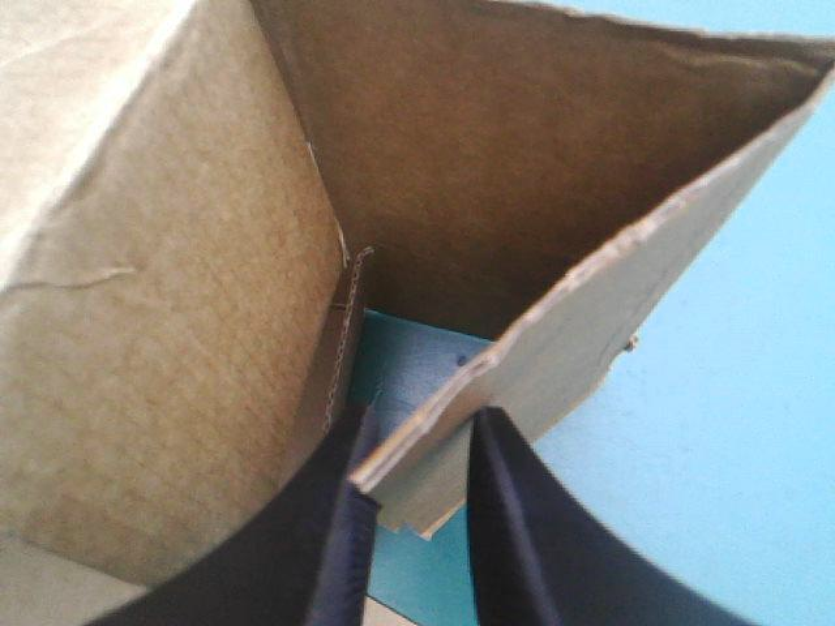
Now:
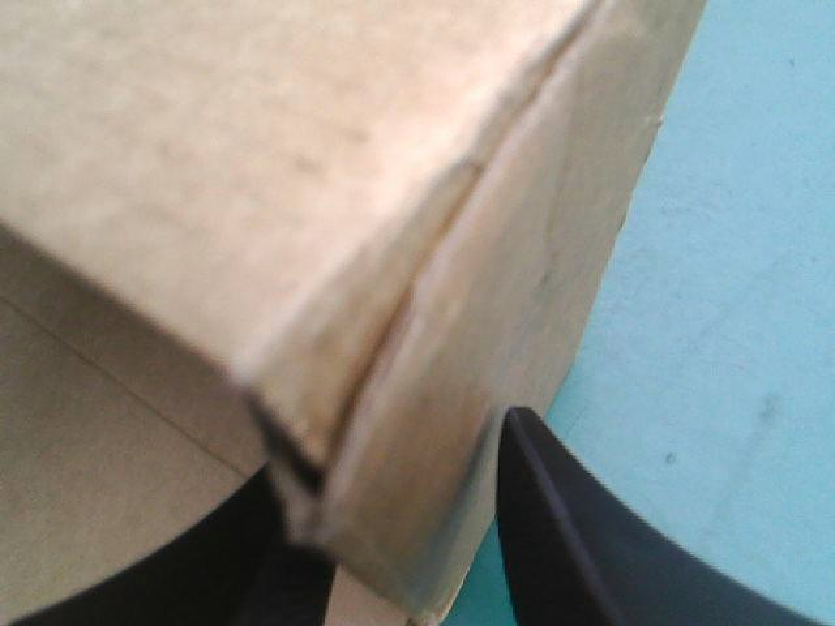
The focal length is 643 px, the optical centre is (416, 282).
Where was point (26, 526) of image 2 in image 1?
out of view
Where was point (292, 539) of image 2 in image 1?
on the gripper
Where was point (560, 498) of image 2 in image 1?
on the gripper
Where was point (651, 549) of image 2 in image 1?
on the gripper
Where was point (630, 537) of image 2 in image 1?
on the gripper
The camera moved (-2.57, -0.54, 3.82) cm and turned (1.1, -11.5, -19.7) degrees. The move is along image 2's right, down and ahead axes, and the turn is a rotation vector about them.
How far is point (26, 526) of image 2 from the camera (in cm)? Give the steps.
In image 1: out of view, so can't triangulate
Depth ≈ 23.9 cm
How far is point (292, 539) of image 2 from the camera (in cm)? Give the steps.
In image 1: it moves with the camera, so can't triangulate
Depth ≈ 8.0 cm
